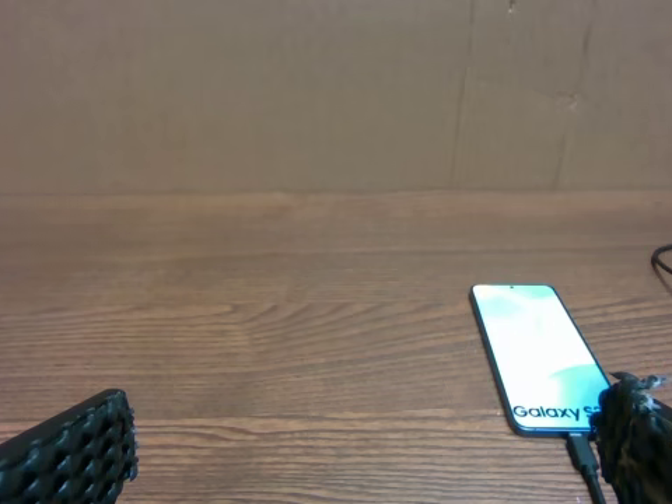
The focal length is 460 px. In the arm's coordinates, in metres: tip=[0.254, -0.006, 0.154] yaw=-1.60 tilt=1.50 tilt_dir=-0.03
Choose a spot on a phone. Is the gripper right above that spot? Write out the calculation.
Phone: at (538, 349)
Going straight down, the gripper lands: below the image
Offset right in the image ≈ 0.140 m
Offset up in the image ≈ 0.192 m
Image right, in the arm's axes = (cos(yaw), sin(yaw)) = (cos(-1.60), sin(-1.60)) = (-0.029, -1.000)
Image up, in the arm's axes = (-sin(yaw), cos(yaw)) = (1.000, -0.029)
Move = offset right × image right + offset up × image up = 0.140 × (-0.029, -1.000) + 0.192 × (1.000, -0.029) = (0.188, -0.146) m
Goal = tip + move = (0.254, -0.006) + (0.188, -0.146) = (0.442, -0.152) m
Distance to move = √(0.188² + (-0.146)²) = 0.238 m
Lined up (within 0.02 m)? 0.238 ≥ 0.02, so no
